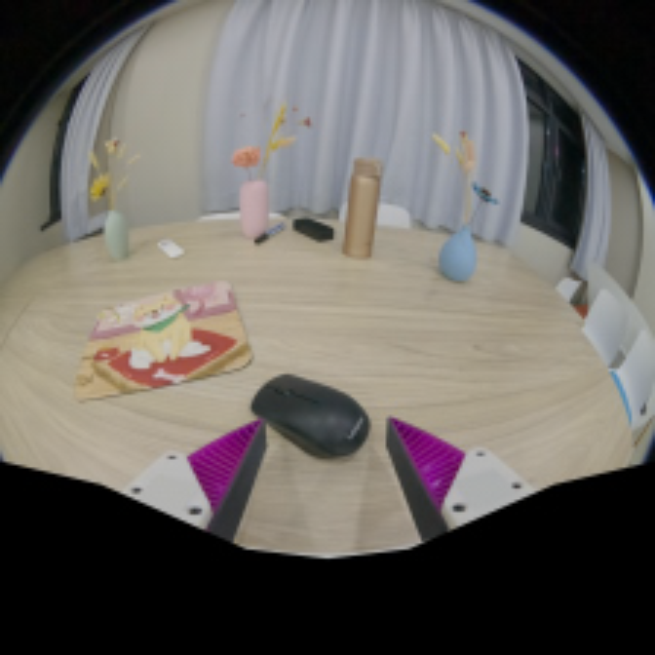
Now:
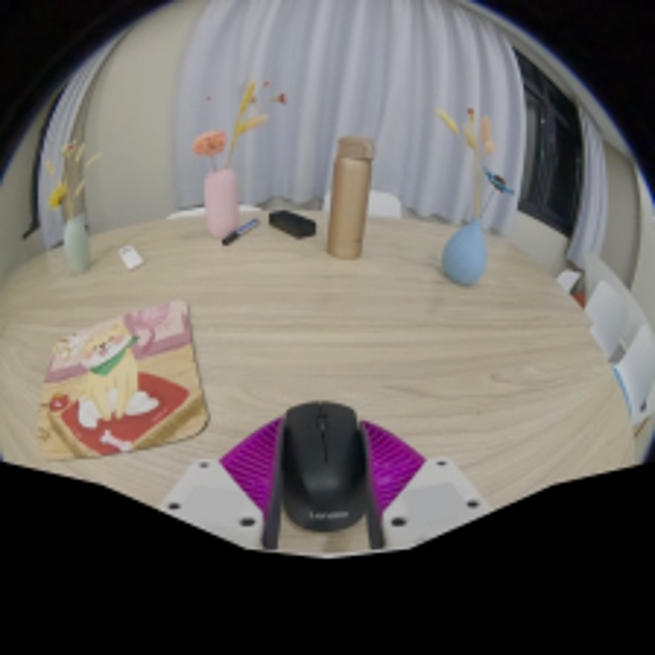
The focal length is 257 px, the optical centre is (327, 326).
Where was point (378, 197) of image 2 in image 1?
[389, 209]
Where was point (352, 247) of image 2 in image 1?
[363, 248]
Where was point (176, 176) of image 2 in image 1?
[204, 183]
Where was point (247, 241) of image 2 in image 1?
[275, 241]
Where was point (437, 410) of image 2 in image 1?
[425, 363]
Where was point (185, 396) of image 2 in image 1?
[233, 343]
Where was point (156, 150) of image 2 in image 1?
[183, 156]
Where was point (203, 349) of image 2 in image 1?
[246, 314]
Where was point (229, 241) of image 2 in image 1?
[260, 241]
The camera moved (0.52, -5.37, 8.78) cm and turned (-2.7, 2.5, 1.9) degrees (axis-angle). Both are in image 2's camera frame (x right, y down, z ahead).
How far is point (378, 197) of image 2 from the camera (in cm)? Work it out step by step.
Same point in image 1: (389, 209)
Lens distortion: too large to triangulate
Depth by eye ≈ 99.9 cm
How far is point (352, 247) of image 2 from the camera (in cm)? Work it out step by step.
Same point in image 1: (363, 248)
Lens distortion: small
Without the rotation = (363, 248) rotated by (2.7, -2.5, -1.9) degrees = (349, 234)
Parallax in y = 234 − 247 = -13 px
Pixels from centre = 234 − 326 = -92 px
Depth = (focal length × move down − pixels from centre × move ahead) / parallax = (257 × (-5.37) − (-92) × 8.78) / (-13) = (-1380.09 − (-807.76)) / (-13) = -572.33 / (-13) = 44.0 cm
